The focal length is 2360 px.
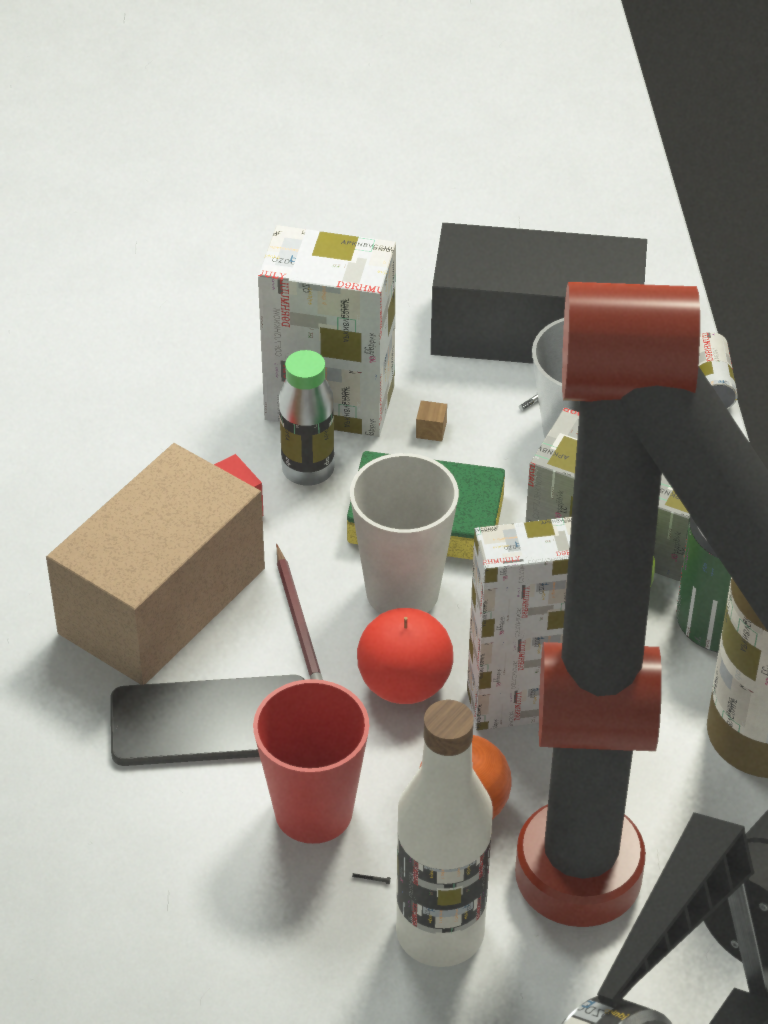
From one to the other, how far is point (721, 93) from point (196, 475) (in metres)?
2.016

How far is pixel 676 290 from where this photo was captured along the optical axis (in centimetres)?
131.4

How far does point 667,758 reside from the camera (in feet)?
5.559

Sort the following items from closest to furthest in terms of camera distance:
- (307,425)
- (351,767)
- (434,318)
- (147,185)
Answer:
(351,767), (307,425), (434,318), (147,185)

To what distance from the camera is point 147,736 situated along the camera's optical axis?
1695 mm

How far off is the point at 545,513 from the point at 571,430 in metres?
0.067

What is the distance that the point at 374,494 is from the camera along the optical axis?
1.757 metres

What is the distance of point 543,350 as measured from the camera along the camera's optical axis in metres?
1.877

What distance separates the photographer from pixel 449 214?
2.099 metres

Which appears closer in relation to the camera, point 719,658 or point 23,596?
point 719,658

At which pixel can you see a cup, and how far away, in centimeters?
(312, 740), 164.9 centimeters

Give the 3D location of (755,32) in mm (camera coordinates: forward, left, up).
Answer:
(3674, -577, 745)

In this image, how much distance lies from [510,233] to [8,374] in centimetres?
43.3

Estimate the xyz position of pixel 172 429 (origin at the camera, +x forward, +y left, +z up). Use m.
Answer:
(1.916, 0.171, 0.067)

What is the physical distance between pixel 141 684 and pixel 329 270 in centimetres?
35.0

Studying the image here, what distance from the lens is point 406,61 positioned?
2.250 m

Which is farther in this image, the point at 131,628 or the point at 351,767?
the point at 131,628

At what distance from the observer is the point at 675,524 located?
1765mm
